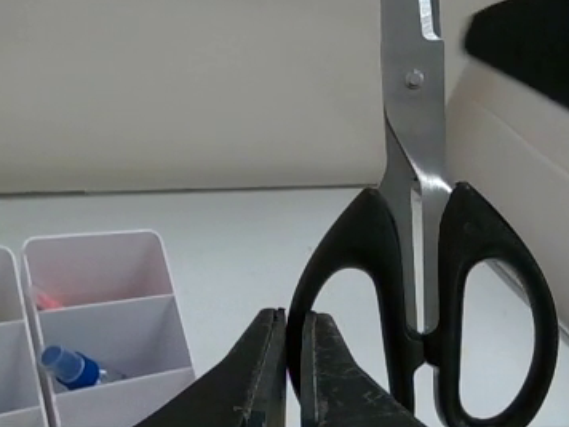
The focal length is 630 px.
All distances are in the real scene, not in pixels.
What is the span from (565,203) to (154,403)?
628 mm

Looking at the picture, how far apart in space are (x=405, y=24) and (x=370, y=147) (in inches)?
30.19

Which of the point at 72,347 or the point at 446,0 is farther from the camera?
the point at 446,0

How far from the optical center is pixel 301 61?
74.9 centimetres

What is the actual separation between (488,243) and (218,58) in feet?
1.956

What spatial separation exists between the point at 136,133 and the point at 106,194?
80mm

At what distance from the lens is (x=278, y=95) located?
0.766m

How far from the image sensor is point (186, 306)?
1.992 ft

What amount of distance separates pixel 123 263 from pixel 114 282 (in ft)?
0.057

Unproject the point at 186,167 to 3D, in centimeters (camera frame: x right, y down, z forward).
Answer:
(-11.8, -5.5, 76.9)

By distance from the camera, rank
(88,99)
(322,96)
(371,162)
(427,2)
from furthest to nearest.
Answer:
(371,162)
(322,96)
(88,99)
(427,2)

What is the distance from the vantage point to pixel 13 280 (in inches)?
15.90

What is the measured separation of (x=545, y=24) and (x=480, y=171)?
2.547 feet

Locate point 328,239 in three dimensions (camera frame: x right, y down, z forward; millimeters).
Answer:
(10, 6, 144)

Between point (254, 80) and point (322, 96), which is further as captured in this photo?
point (322, 96)

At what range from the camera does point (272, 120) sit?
786 millimetres

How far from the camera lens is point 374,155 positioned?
91.4cm

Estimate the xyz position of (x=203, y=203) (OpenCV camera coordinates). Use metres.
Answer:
(-0.096, -0.011, 0.761)

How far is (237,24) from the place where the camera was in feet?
2.237

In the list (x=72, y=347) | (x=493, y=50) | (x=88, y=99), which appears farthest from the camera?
(x=88, y=99)

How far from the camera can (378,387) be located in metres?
0.093

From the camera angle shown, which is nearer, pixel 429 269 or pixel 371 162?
pixel 429 269

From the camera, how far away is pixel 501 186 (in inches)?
35.74
